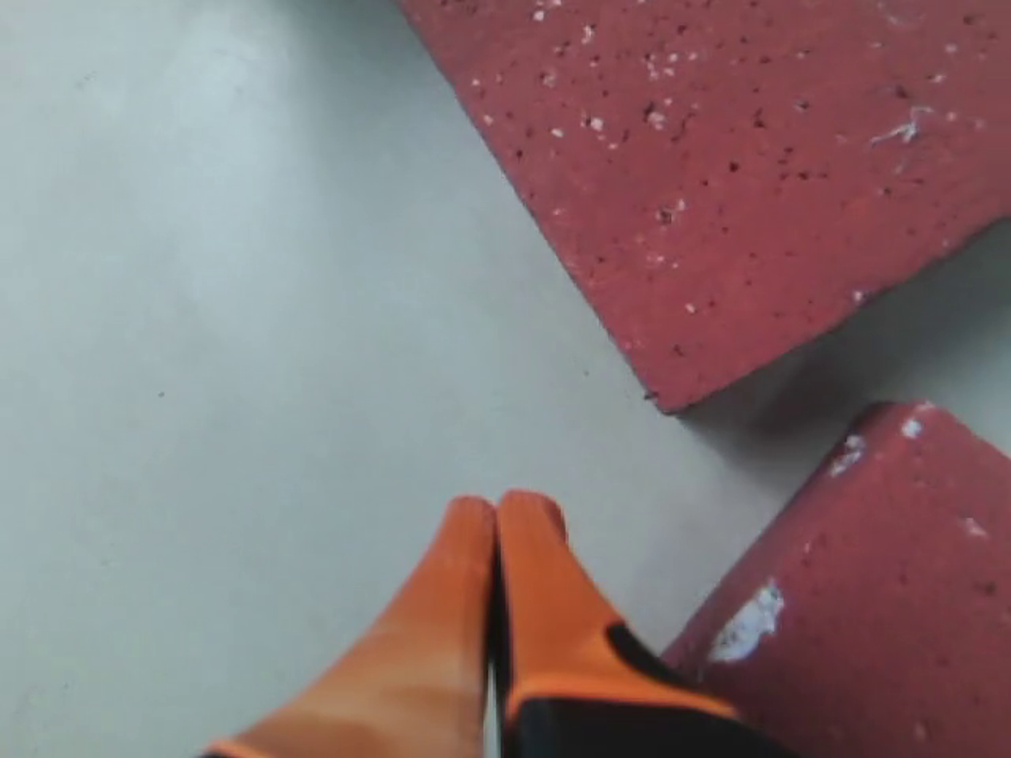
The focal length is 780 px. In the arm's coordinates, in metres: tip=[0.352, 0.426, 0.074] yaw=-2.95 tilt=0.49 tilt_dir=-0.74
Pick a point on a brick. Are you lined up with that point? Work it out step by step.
Brick: at (855, 635)
Going straight down, the gripper lands at: (590, 484)
Offset right in the image ≈ 0.055 m
Offset up in the image ≈ -0.017 m
Image right, in the arm's axes = (cos(yaw), sin(yaw)) = (cos(-2.95), sin(-2.95)) = (-0.982, -0.190)
Image up, in the arm's axes = (-sin(yaw), cos(yaw)) = (0.190, -0.982)
Move = offset right * image right + offset up * image up = 0.055 * (-0.982, -0.190) + (-0.017) * (0.190, -0.982) = (-0.057, 0.006) m
Goal = tip + move = (0.352, 0.426) + (-0.057, 0.006) = (0.295, 0.432) m
Length of the move = sqrt((-0.057)^2 + 0.006^2) = 0.057 m
Lined up (within 0.02 m)? 0.057 >= 0.02, so no
